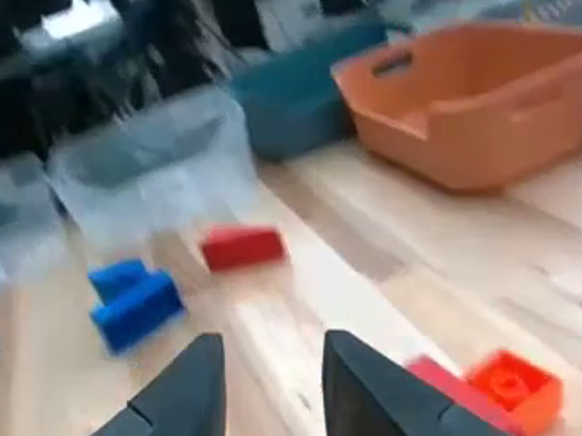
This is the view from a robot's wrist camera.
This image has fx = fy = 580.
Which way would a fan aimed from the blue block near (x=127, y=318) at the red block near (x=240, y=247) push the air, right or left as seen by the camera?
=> right
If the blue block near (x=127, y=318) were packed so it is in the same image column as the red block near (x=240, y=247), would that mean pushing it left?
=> no
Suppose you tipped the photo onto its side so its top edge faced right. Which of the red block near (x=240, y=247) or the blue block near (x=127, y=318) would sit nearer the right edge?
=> the red block
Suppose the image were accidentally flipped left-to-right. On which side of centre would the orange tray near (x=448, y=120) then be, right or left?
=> left
